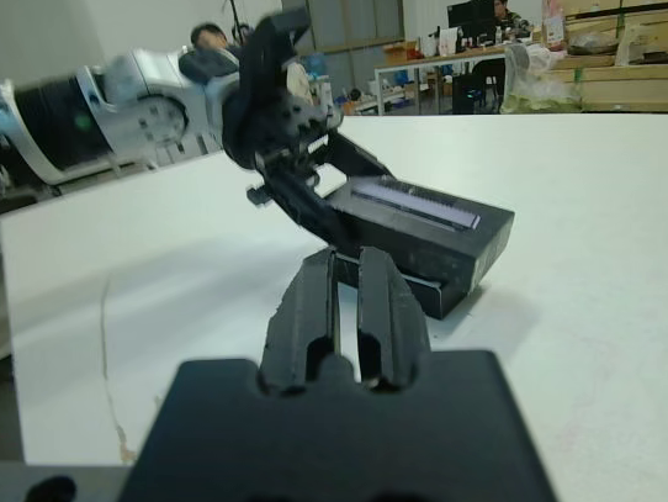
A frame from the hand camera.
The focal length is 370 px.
Prompt: Does the camera see the spot at (42, 360) at a greater distance than the spot at (229, 21)? Reply YES or NO.
Response: NO.

Prompt: The spot at (148, 380) — depth? Tell me briefly.
Response: I'd say 211 millimeters.

Prompt: Say the depth of the spot at (648, 109). Tell me briefly.
Response: Its depth is about 1977 millimeters.

Prompt: Which is further into the scene, the spot at (637, 233) or the spot at (572, 191)? Tell me briefly.
Response: The spot at (572, 191), it's more distant.

Prompt: Depth estimate for the spot at (603, 168), please. Tell me briefly.
Response: Roughly 379 millimeters from the viewpoint.

